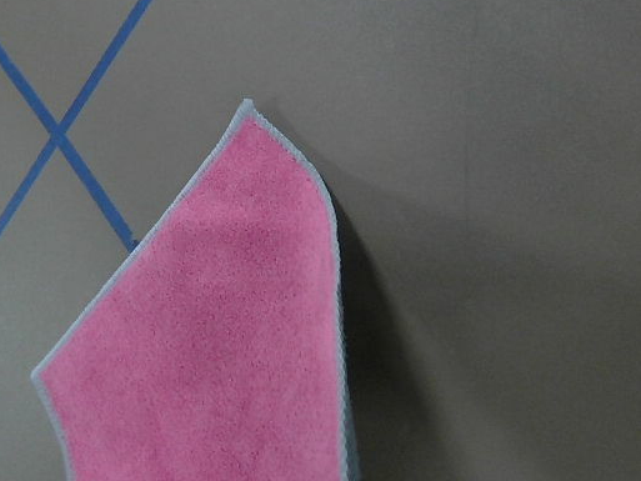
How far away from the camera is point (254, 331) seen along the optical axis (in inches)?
11.63

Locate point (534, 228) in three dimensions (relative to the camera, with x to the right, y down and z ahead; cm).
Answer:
(8.9, -0.5, 24.3)

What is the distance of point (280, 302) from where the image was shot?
0.291 meters

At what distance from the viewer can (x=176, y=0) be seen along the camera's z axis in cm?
34.2

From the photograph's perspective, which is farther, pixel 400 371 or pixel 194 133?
pixel 194 133

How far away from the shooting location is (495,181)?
251 millimetres

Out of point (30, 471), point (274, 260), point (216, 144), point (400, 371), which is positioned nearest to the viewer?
point (400, 371)

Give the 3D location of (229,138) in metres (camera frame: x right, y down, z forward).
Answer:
(-0.050, -0.056, 0.314)

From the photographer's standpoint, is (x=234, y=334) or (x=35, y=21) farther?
(x=35, y=21)

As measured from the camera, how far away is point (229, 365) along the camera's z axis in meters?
0.300

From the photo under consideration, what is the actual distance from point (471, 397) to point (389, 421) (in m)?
0.040

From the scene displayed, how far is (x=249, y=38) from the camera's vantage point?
1.033 ft

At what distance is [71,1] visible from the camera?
1.272 feet

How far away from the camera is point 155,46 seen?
1.141 feet

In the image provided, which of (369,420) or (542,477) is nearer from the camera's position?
(542,477)

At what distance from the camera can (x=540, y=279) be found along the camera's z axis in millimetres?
241

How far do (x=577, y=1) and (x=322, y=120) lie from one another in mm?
123

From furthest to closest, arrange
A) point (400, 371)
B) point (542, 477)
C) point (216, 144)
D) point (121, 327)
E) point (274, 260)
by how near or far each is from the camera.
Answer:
point (121, 327), point (216, 144), point (274, 260), point (400, 371), point (542, 477)

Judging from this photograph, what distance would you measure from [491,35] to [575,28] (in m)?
0.033

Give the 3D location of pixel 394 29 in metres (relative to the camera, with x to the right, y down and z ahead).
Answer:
(0.035, -0.101, 0.276)

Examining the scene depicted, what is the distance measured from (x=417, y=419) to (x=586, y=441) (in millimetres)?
68

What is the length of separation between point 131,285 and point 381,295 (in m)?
0.156

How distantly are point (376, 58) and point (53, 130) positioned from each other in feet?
0.781
